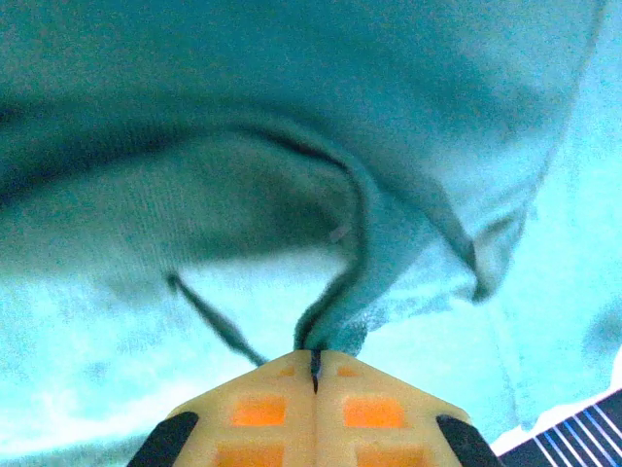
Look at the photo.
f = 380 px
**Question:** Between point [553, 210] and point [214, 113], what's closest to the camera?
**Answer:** point [214, 113]

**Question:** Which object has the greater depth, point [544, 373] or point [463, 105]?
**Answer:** point [544, 373]

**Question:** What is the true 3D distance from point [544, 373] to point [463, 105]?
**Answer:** 11 inches

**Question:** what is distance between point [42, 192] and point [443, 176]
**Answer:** 4 inches

